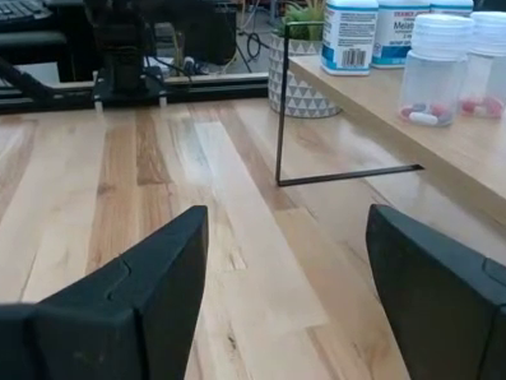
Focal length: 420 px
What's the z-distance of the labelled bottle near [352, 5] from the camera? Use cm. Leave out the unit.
33.5
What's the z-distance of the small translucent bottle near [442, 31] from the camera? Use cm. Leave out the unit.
23.2
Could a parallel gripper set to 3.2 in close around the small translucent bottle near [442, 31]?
yes
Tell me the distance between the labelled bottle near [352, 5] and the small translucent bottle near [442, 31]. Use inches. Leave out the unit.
4.6
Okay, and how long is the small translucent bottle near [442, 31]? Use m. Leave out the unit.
0.062
